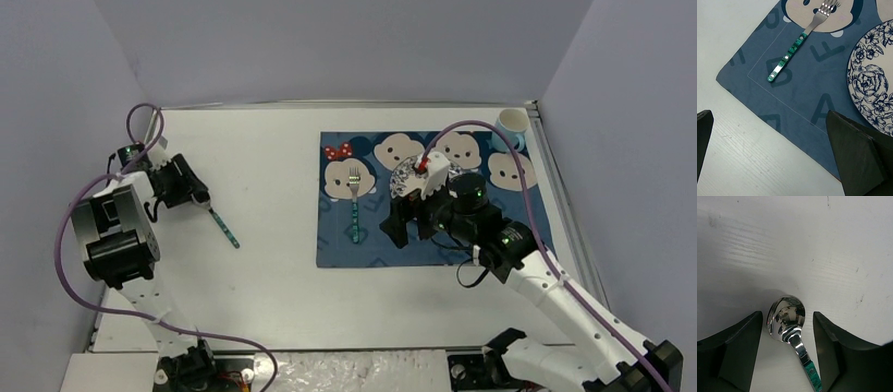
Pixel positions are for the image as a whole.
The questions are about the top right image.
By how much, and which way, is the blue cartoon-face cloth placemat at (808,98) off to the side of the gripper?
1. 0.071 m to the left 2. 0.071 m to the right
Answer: 2
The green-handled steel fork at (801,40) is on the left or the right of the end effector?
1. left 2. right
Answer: 2
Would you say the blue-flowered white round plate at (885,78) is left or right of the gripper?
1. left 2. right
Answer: 2
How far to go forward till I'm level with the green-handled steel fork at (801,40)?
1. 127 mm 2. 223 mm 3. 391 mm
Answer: 2
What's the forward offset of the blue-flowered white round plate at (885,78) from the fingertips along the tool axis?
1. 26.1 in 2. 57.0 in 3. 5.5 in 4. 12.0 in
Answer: 3
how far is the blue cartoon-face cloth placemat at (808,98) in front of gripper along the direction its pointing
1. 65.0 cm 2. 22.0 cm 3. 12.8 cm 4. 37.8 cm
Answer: 3
